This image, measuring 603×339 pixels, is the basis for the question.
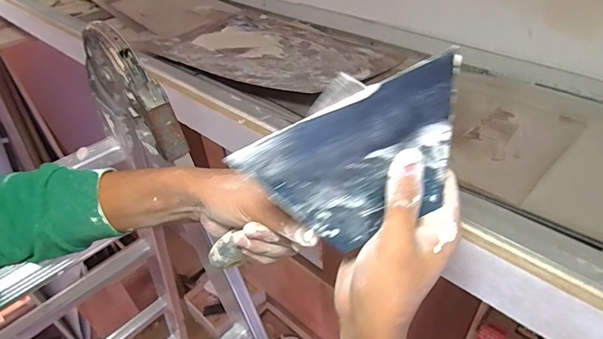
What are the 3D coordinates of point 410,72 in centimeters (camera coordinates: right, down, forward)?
(6.6, -5.8, 22.8)

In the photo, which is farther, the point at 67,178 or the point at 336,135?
the point at 67,178

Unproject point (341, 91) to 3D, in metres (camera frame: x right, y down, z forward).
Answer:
(0.023, -0.044, 0.216)

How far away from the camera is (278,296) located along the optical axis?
7.465 feet

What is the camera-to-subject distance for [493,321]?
43.25 inches

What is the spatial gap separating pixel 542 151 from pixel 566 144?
4.3 cm

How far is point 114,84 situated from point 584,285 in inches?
20.62

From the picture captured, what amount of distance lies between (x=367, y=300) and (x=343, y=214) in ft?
0.192

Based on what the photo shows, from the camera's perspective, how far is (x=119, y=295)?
2.140m

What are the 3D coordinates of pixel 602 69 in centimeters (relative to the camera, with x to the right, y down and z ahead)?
(55.5, -18.4, 67.6)

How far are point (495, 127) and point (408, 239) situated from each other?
46.6 cm

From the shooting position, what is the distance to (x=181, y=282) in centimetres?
268.1

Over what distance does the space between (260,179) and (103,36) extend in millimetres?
263

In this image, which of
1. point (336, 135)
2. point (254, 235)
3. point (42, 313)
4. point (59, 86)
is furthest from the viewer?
point (59, 86)

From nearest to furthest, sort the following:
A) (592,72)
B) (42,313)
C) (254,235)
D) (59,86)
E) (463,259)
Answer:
(254,235), (463,259), (42,313), (592,72), (59,86)

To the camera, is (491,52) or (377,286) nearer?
(377,286)

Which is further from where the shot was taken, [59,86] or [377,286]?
[59,86]

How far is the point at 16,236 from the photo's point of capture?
337mm

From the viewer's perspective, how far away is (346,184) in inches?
9.68

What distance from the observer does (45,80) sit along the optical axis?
1984 mm

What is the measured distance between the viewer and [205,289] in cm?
223.4

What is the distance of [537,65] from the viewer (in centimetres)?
74.7

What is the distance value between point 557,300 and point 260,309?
2.121 metres
